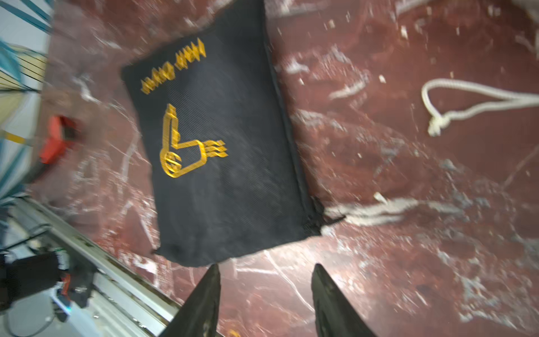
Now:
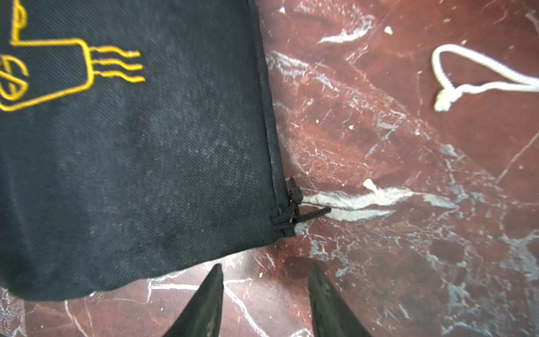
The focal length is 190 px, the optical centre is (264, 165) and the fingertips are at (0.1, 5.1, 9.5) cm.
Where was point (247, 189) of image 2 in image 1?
[285, 206]
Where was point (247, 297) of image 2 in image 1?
[295, 279]
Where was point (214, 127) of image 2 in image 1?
[262, 172]
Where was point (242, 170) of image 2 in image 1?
[281, 195]
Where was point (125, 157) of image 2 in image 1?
[220, 193]
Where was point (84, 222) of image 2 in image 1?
[205, 227]
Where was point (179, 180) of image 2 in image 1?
[247, 203]
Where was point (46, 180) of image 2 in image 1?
[188, 208]
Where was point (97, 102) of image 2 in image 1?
[207, 168]
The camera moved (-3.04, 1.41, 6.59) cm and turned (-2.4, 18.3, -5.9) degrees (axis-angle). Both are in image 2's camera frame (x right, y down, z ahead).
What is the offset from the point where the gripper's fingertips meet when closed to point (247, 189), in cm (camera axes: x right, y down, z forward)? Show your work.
Match in image 1: (285, 206)
Lens distortion: small
With the camera's turn undone = (285, 206) rotated by (2.4, -18.3, 5.9) degrees = (220, 197)
Parallax in x = 220 - 247 = -27 px
Pixels from centre = 220 - 264 = -44 px
Depth = (focal length * move right - pixels from centre * move ahead) / parallax = (190 * (-3.04) - (-44) * 6.59) / (-27) = (-577.6 - (-289.96)) / (-27) = -287.64 / (-27) = 10.7 cm
Right of the camera: about -1.0 cm
Down from the camera: about 1.2 cm
From the fingertips = (right, down, depth) - fingertips = (-1.0, 1.2, 10.7) - (0.1, 5.1, 9.5) = (-1.1, -3.9, 1.2) cm
Between the fingers? no
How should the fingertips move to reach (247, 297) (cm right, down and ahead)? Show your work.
Match in image 1: (295, 279)
Lens distortion: small, but non-square pixels can throw off triangulation
Depth by eye: about 13.6 cm
Right of the camera: about -1.2 cm
Down from the camera: about 8.9 cm
From the fingertips = (right, down, depth) - fingertips = (-1.2, 8.9, 13.6) - (0.1, 5.1, 9.5) = (-1.3, 3.8, 4.1) cm
Between the fingers? no
